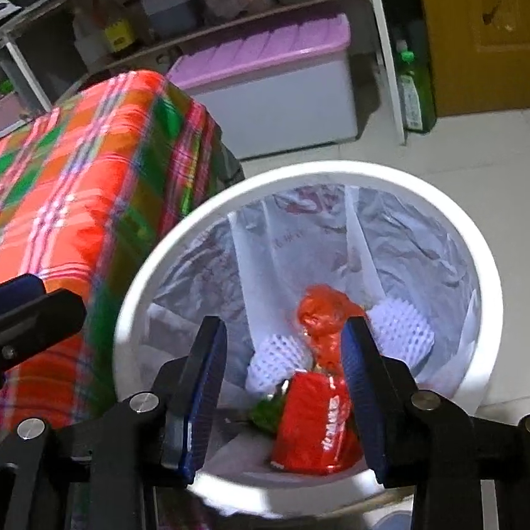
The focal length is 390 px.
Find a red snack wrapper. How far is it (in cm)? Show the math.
Pixel: (323, 310)
Edges: (313, 356), (339, 291)
Size in the image = sqrt((339 - 313)^2 + (356 - 291)^2) = 70 px
Real size ≈ 5.8 cm
Distance = focal length * real size / size in the image = 390 * 5.8 / 70 = 32.3 cm
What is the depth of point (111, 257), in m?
0.270
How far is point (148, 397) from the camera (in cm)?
7.9
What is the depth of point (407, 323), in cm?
32.3
